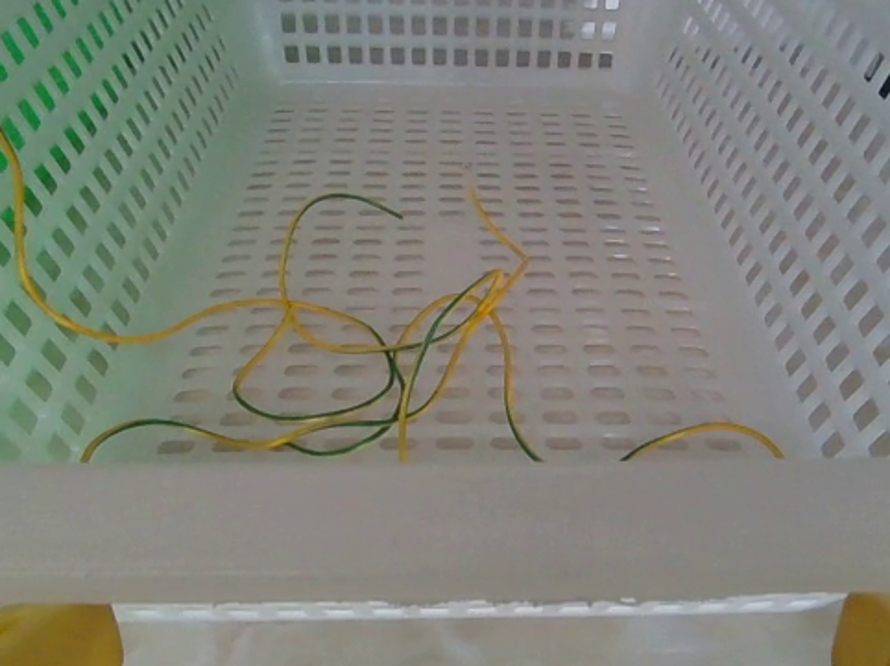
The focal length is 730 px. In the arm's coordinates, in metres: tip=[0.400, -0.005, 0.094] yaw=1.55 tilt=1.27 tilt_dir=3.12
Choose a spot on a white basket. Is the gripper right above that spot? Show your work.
White basket: at (778, 181)
Going straight down, the gripper lands at: (481, 628)
Offset right in the picture ≈ 0.094 m
Offset up in the picture ≈ 0.156 m
Picture right, in the arm's axes = (cos(yaw), sin(yaw)) = (cos(1.55), sin(1.55)) = (0.021, 1.000)
Picture up, in the arm's axes = (-sin(yaw), cos(yaw)) = (-1.000, 0.021)
Move = offset right × picture right + offset up × picture up = 0.094 × (0.021, 1.000) + 0.156 × (-1.000, 0.021) = (-0.154, 0.097) m
Target = tip + move = (0.400, -0.005) + (-0.154, 0.097) = (0.246, 0.092) m
Distance to move = √((-0.154)² + 0.097²) = 0.182 m
Lined up (within 0.02 m)? 0.182 ≥ 0.02, so no
